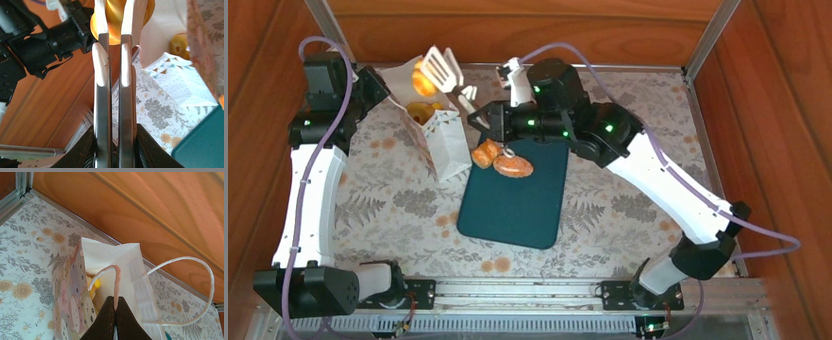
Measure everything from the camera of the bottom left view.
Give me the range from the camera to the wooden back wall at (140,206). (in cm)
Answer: That's 48.1 cm.
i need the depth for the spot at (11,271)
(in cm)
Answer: About 35.2 cm from the camera.
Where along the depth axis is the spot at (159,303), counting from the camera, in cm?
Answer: It's about 58.3 cm away.
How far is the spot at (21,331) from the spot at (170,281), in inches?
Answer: Close to 24.7 in.
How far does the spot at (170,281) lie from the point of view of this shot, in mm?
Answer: Somewhere near 685 mm.
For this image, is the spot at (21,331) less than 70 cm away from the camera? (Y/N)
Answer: Y
